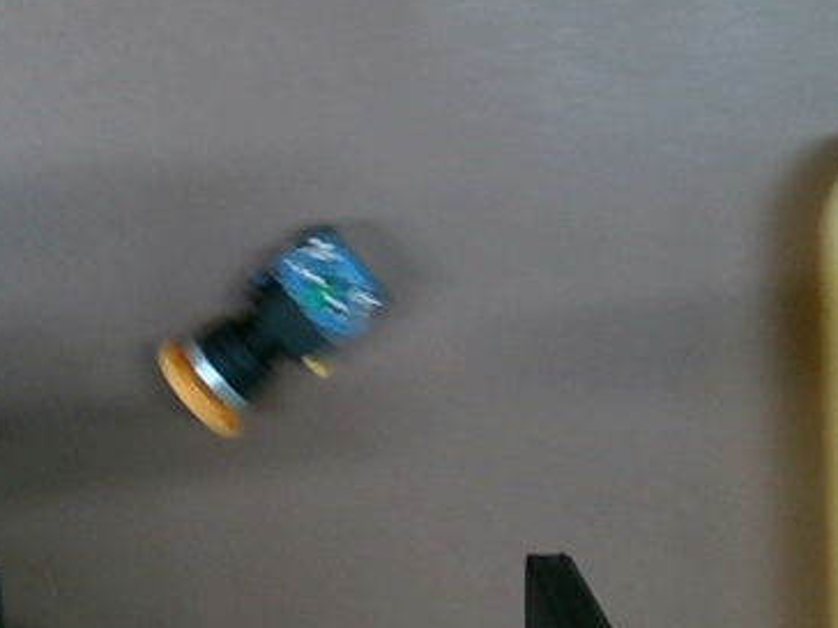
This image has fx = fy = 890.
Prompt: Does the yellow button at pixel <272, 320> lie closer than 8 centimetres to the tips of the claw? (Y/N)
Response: N

